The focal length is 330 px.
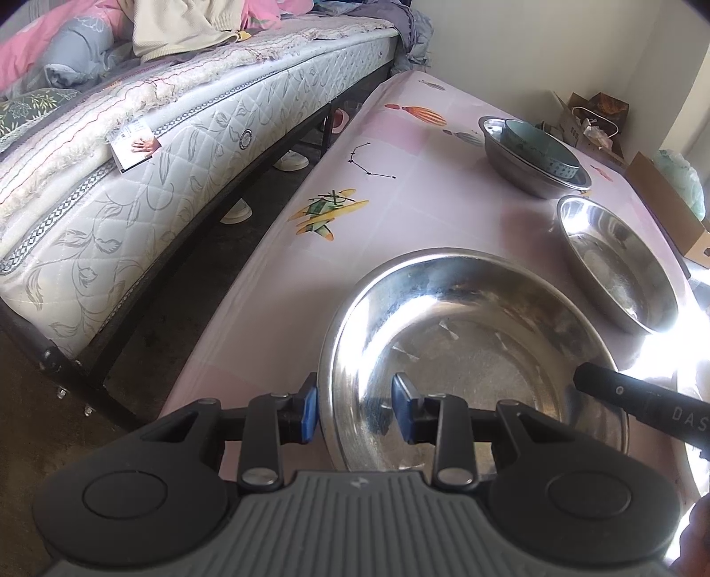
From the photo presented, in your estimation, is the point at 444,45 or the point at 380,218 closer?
the point at 380,218

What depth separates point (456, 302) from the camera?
20.9 cm

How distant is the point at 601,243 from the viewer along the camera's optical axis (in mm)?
321

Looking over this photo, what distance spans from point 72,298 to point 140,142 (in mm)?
210

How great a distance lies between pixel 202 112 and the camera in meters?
0.417

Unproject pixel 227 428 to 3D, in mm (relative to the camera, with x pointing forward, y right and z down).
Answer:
(88, -39, 38)

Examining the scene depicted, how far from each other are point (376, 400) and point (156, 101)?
0.414 m

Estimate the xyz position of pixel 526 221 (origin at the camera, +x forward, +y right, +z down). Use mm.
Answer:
(316, 182, -86)

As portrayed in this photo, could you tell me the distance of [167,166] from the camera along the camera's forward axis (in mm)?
398

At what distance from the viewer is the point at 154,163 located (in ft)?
1.204

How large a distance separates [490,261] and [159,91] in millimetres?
415

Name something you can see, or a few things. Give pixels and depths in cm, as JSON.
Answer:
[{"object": "pink patterned table", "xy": [399, 213], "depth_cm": 27.7}, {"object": "quilted white mattress", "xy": [177, 147], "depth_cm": 39.9}]

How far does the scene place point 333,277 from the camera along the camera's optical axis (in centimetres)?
22.4

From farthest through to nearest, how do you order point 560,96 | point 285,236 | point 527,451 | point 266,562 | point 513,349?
point 560,96 > point 285,236 > point 513,349 > point 527,451 > point 266,562

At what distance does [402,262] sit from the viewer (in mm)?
187

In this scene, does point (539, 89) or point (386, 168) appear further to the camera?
point (539, 89)

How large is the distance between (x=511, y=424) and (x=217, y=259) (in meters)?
0.862

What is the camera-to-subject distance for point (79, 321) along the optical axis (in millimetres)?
321
